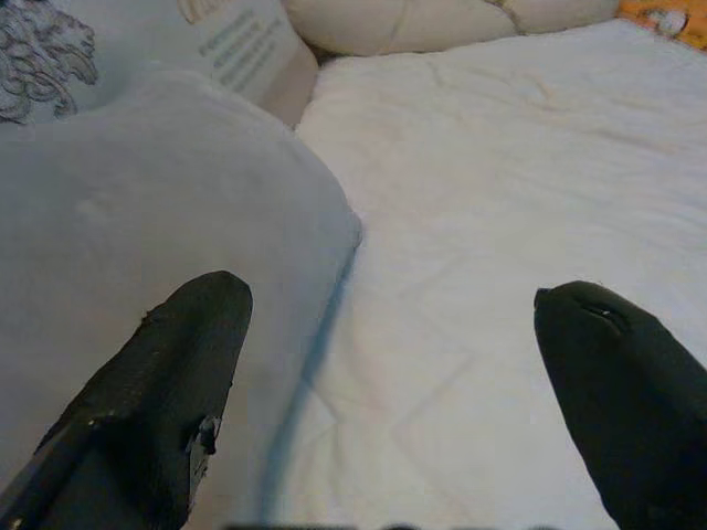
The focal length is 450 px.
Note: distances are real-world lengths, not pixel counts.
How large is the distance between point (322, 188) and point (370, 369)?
0.153 meters

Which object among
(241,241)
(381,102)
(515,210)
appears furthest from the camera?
(381,102)

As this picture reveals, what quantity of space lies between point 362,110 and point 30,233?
2.207 ft

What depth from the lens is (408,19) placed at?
3.254ft

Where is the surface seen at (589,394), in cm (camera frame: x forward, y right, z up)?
(8.1, 4.2, -2.3)

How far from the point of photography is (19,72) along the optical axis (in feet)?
0.981

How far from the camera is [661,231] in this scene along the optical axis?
0.448 m

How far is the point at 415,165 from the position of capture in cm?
60.9

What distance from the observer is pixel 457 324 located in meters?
0.379

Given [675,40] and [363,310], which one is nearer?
[363,310]

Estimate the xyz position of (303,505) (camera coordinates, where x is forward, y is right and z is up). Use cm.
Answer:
(28.0, -3.4, -14.8)

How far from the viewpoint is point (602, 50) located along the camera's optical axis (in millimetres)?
889

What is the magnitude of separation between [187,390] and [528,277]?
0.390 meters

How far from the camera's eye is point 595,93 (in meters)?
0.739

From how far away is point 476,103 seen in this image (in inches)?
29.83

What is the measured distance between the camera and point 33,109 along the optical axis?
30.3 cm

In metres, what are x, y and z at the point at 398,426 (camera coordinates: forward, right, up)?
(0.311, 0.028, -0.110)

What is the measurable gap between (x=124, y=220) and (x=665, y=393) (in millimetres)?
223

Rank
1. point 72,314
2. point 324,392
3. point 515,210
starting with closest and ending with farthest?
point 72,314, point 324,392, point 515,210

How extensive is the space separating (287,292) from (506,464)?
17.7 cm

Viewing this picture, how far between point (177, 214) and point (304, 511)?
19.3 cm

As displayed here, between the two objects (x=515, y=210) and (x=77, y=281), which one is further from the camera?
(x=515, y=210)
